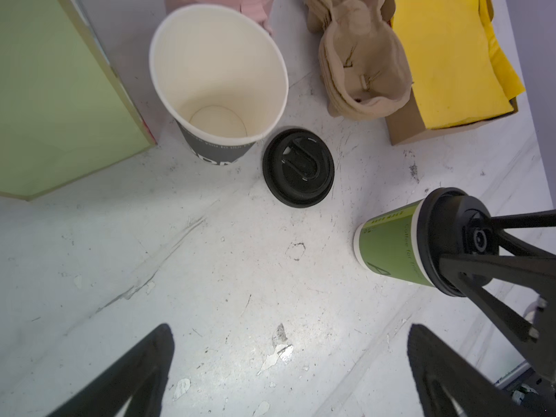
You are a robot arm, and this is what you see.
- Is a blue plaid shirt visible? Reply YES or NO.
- NO.
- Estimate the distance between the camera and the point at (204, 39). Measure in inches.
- 6.6 inches.
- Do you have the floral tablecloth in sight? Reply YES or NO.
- NO.
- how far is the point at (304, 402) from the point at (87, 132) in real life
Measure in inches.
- 12.2 inches.
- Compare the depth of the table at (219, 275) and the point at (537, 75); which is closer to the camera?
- The table at (219, 275).
